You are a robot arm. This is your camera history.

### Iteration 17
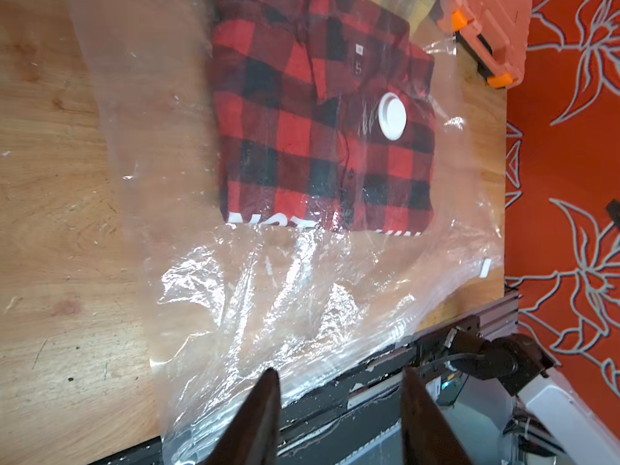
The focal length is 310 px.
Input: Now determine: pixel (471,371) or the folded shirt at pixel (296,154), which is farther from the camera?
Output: pixel (471,371)

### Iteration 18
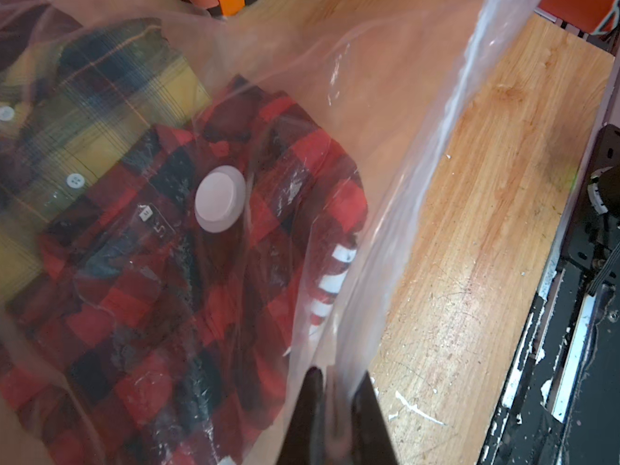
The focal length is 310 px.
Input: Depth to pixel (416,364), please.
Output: 12.1 inches
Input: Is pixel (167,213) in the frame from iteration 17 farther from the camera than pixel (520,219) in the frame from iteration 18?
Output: no
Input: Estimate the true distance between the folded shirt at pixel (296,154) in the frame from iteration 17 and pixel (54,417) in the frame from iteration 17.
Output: 10.7 inches
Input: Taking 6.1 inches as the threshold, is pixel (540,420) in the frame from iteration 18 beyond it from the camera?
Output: yes
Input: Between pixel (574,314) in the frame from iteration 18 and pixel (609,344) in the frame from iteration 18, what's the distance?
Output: 1.7 inches
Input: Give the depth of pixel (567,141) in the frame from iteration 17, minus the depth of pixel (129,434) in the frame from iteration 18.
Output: 15.1 inches
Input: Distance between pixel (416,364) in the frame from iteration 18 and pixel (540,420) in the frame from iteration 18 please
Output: 5.0 inches
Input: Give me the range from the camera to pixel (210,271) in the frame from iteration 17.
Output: 12.2 inches
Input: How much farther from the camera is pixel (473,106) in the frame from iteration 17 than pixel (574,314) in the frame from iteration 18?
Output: 9.6 inches
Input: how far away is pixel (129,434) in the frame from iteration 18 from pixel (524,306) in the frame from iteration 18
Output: 14.7 inches
